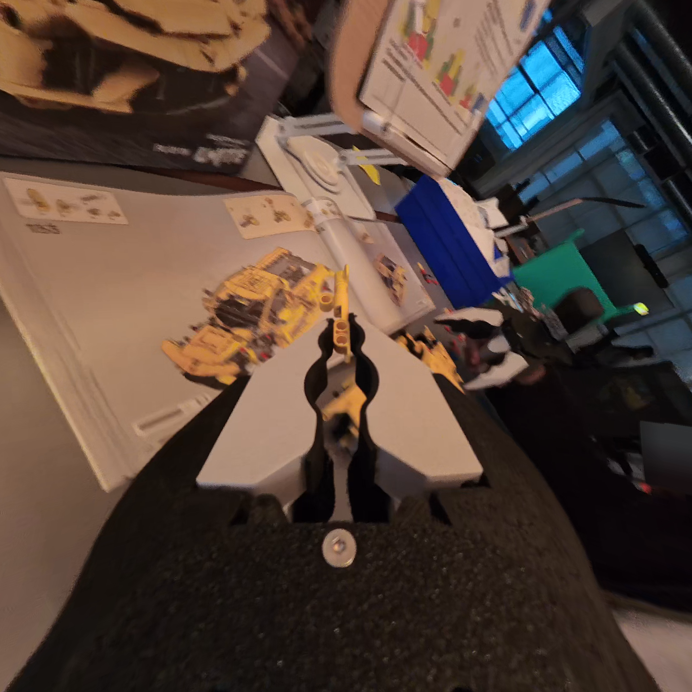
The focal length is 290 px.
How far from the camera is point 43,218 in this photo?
0.175 metres

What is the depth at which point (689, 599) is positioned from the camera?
0.318m

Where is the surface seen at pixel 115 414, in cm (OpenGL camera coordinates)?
(-12.5, -3.7, -15.7)

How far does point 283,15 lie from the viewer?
0.210 meters

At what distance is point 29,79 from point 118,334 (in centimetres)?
14.0

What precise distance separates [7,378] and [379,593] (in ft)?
0.635

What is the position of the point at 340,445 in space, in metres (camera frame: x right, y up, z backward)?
(-0.005, -0.087, -0.254)

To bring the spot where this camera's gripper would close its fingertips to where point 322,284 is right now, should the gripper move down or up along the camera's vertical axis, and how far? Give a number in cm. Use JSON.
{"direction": "up", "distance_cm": 4.9}

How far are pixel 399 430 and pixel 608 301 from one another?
1.573 m

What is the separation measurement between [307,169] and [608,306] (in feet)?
4.595

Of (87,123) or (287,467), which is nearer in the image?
(287,467)

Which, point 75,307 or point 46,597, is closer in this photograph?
point 46,597

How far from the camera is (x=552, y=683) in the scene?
37 millimetres

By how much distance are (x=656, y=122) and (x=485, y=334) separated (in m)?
6.877

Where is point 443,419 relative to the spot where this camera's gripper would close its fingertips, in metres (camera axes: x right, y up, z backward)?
(0.027, -0.034, 0.073)

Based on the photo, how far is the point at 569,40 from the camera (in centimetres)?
450.4

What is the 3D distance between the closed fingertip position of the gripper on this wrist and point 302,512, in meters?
0.148

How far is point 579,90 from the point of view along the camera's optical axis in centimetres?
486.3

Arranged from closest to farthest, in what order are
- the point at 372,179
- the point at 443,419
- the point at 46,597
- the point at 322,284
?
1. the point at 443,419
2. the point at 46,597
3. the point at 322,284
4. the point at 372,179

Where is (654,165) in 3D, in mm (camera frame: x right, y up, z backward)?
(5201, 3039, -4891)

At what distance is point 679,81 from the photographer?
12.167ft

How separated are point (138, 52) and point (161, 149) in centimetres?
6.9

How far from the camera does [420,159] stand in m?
0.378

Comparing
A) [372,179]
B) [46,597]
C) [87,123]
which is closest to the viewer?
[46,597]

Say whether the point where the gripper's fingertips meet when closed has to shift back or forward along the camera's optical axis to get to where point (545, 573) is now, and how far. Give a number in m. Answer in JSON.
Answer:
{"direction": "back", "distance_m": 0.103}

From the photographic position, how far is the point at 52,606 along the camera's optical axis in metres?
0.120

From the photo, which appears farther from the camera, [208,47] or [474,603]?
[208,47]
